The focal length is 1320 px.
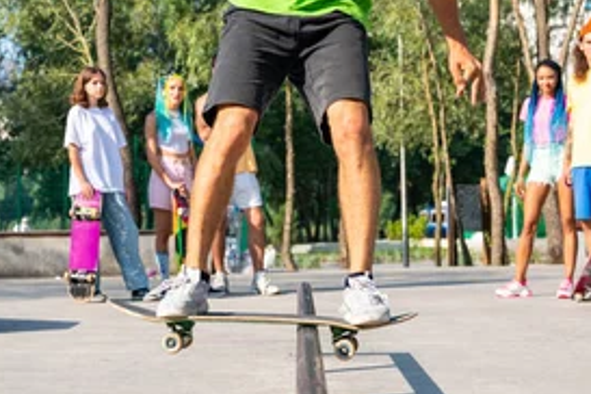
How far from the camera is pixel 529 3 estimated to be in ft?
100

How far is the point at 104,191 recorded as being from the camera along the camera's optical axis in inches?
421

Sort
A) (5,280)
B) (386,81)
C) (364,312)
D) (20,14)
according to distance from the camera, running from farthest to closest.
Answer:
(20,14) > (386,81) > (5,280) > (364,312)

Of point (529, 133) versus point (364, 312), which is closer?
point (364, 312)

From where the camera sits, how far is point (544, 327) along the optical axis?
326 inches

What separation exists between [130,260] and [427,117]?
30327mm

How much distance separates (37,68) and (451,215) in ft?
72.4

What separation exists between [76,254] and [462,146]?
190 feet

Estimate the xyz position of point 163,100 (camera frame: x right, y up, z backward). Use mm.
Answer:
(-1180, 861, -11789)

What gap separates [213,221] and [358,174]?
1.84ft

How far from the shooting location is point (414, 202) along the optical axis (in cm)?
7562

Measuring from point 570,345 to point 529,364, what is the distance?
3.08ft

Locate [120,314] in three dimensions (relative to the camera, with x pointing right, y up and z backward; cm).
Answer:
(-127, -86, -960)

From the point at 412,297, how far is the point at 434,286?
80.0 inches

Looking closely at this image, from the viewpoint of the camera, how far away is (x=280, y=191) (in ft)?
188

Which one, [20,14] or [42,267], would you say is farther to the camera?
[20,14]

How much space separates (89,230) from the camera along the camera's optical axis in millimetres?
10780

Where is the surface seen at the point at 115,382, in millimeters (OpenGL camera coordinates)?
(-812, -836, -5992)

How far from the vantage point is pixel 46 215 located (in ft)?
72.8

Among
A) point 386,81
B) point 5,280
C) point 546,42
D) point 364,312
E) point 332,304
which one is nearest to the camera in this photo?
point 364,312

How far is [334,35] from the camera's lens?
16.2ft

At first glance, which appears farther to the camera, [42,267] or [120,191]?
[42,267]

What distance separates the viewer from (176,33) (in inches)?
1348
